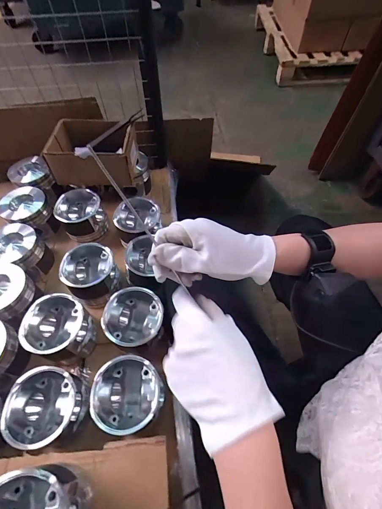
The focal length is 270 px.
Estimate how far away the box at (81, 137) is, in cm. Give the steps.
Opposite edges: (42, 153), (138, 153)
Real span: about 25.8 cm
Span in the image = 138 - 42 = 96 px
Distance = focal length * real span / span in the image = 270 * 25.8 / 96 = 72.6 cm
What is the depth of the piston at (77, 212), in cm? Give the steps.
Opposite edges: (53, 214), (107, 215)
Real span: about 14.1 cm
Span in the image = sqrt((107 - 53)^2 + (215 - 214)^2) = 54 px
Distance = focal length * real span / span in the image = 270 * 14.1 / 54 = 70.5 cm
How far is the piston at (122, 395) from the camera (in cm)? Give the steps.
Opposite edges: (128, 354), (128, 435)
Real span: about 14.3 cm
Span in the image = 435 - 354 = 81 px
Distance = focal length * real span / span in the image = 270 * 14.3 / 81 = 47.7 cm
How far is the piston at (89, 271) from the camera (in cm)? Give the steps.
Opposite edges: (92, 242), (92, 308)
Real span: about 14.9 cm
Span in the image = 308 - 242 = 66 px
Distance = focal length * real span / span in the image = 270 * 14.9 / 66 = 61.0 cm
